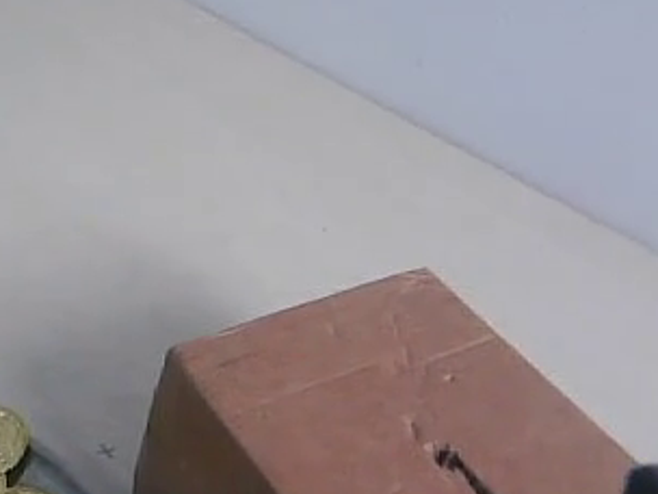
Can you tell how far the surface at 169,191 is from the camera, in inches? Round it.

26 in

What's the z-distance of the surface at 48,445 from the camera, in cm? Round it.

48 cm

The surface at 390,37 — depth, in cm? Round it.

78 cm

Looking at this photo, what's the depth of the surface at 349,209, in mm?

685 mm

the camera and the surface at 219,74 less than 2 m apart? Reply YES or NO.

YES

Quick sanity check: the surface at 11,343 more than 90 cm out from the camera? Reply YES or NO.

NO

